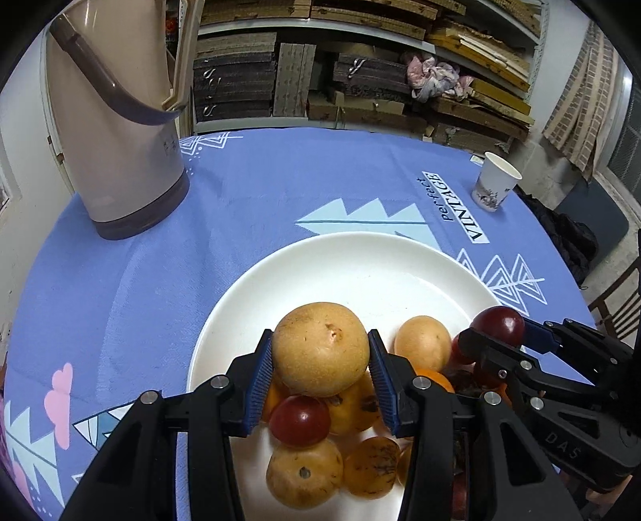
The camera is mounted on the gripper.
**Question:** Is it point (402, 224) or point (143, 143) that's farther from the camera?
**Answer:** The farther one is point (402, 224).

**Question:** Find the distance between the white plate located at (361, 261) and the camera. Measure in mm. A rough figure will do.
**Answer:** 209 mm from the camera.

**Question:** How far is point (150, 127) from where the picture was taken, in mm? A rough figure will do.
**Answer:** Estimated at 178 mm.

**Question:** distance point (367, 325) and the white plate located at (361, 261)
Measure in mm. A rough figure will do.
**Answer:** About 55 mm, straight-line.

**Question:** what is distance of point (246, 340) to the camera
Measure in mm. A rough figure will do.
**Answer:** The depth is 159 mm.

